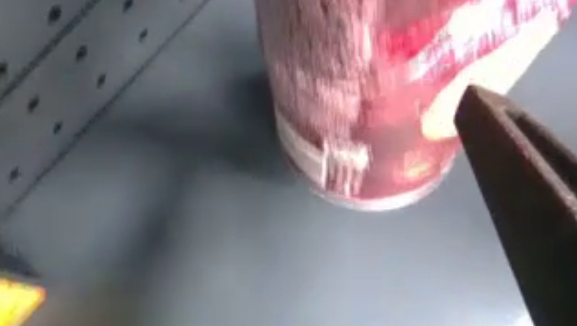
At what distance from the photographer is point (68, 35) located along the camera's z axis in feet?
0.632

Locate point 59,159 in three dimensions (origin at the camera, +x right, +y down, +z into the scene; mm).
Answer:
(-91, -1, 229)

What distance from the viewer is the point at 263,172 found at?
0.747ft

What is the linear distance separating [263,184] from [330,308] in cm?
4.9

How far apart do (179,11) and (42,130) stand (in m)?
0.074

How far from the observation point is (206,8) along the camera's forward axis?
0.251 meters

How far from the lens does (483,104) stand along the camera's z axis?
0.394 ft

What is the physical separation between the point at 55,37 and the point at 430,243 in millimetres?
147

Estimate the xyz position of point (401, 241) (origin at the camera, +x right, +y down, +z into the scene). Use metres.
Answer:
(0.038, 0.027, 0.221)

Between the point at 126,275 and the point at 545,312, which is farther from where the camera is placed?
the point at 126,275

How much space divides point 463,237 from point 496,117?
11.3 cm

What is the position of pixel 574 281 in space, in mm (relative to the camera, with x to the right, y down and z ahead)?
(41, 17, 97)

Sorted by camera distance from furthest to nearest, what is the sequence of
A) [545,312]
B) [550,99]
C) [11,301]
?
[550,99], [11,301], [545,312]

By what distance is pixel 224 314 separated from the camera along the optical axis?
21.1 centimetres

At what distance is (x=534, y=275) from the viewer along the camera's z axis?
0.106 meters

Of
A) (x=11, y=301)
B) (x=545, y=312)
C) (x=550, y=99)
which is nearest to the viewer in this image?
(x=545, y=312)

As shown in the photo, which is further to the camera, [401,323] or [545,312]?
[401,323]

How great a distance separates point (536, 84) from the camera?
0.245 m

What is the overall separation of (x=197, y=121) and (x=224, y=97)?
0.015 metres

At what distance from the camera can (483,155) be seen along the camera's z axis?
121 mm

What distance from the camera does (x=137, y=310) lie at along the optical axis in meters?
0.211

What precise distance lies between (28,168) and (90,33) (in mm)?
59
